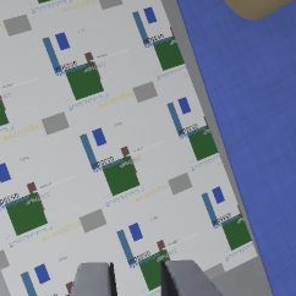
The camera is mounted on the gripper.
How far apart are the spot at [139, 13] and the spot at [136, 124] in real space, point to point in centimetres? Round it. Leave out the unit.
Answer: 10
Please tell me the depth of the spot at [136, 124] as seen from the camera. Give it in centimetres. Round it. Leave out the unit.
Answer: 39
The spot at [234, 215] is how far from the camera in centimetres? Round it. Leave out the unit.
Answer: 41
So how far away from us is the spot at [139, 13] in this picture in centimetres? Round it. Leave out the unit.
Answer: 40
